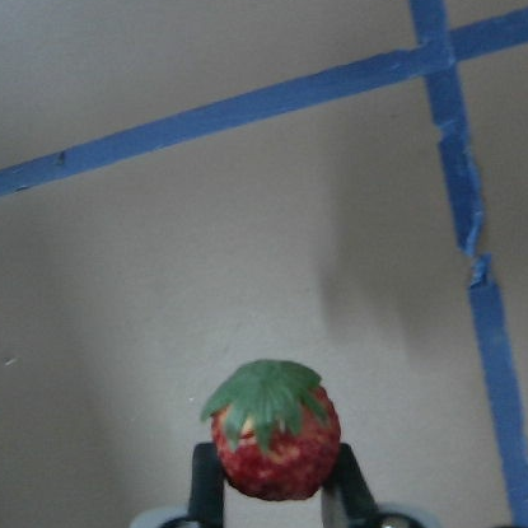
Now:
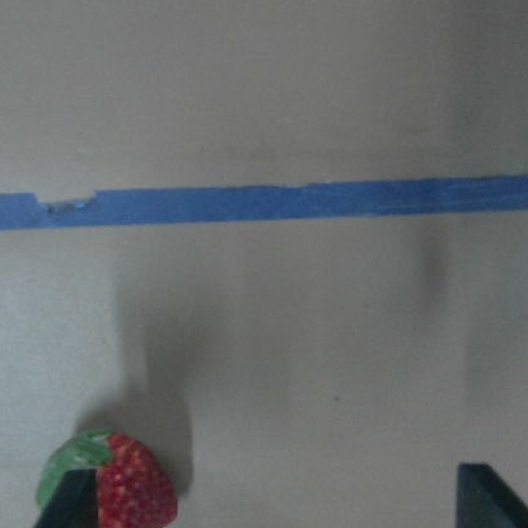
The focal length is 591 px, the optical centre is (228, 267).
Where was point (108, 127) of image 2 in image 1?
out of view
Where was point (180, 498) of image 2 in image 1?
out of view
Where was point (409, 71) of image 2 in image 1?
out of view
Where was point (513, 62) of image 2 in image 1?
out of view
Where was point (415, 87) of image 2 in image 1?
out of view
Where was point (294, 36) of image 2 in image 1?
out of view
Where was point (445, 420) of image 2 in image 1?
out of view
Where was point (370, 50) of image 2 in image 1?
out of view
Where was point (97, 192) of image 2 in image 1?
out of view
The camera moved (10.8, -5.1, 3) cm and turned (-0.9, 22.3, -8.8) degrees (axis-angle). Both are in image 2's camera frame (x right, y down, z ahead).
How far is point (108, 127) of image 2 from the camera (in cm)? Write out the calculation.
Match in image 1: out of view, so can't triangulate
Depth by eye: about 16.1 cm
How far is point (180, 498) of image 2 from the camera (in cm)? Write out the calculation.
Match in image 1: out of view, so can't triangulate
Depth by eye: about 18.1 cm
